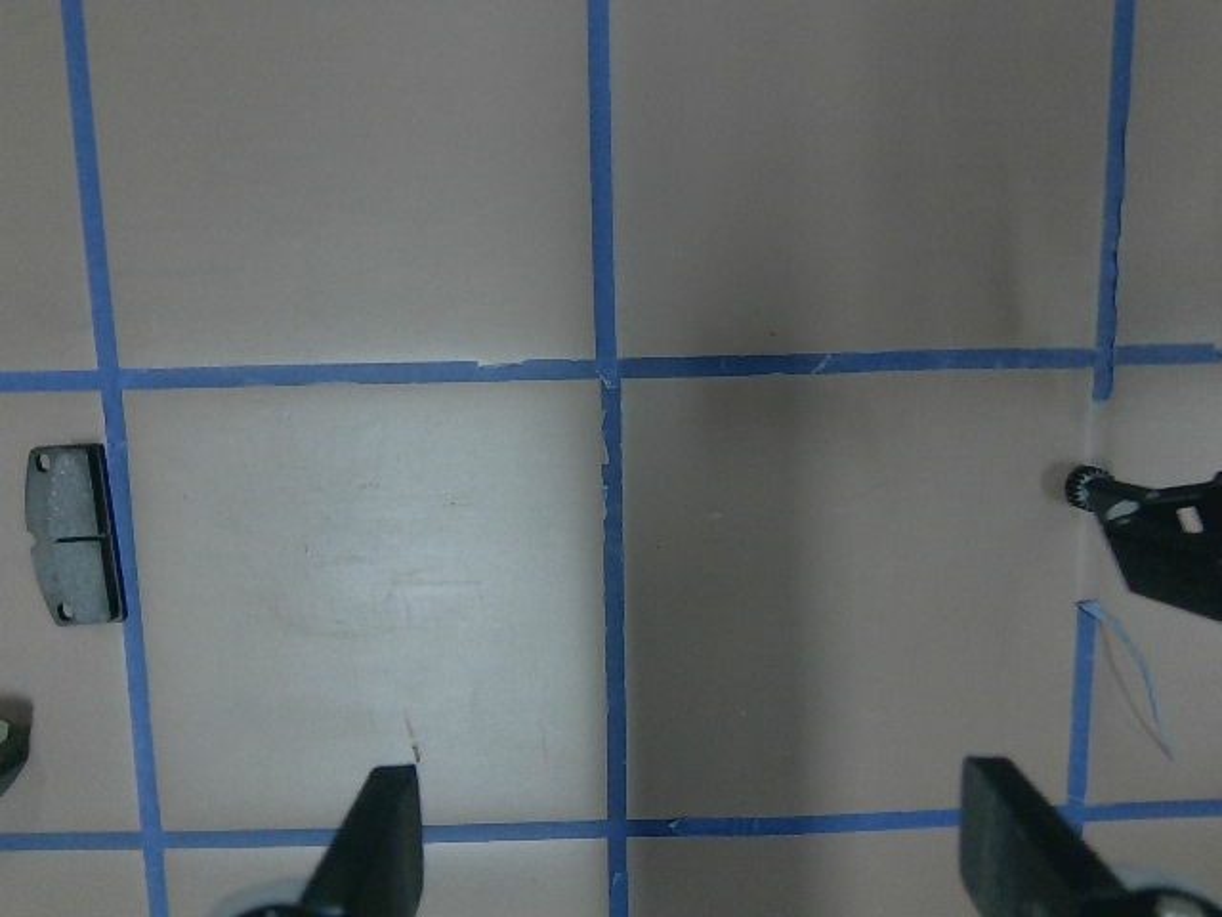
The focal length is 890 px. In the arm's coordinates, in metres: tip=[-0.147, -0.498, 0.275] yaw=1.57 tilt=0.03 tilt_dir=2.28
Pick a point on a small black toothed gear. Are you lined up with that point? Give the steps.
Small black toothed gear: at (1075, 486)
Going straight down, the gripper lands at: (633, 525)
Error right in the picture ≈ 0.218 m
Error up in the picture ≈ 0.014 m
Picture right, in the arm's axes = (cos(yaw), sin(yaw)) = (cos(1.57), sin(1.57)) = (0.001, 1.000)
Picture up, in the arm's axes = (-sin(yaw), cos(yaw)) = (-1.000, 0.001)
Move = error right · picture right + error up · picture up = 0.218 · (0.001, 1.000) + 0.014 · (-1.000, 0.001) = (-0.014, 0.218) m
Target = tip + move = (-0.147, -0.498) + (-0.014, 0.218) = (-0.161, -0.280) m
Distance to move = √((-0.014)² + 0.218²) = 0.218 m
Lined up (within 0.02 m)? 0.218 ≥ 0.02, so no
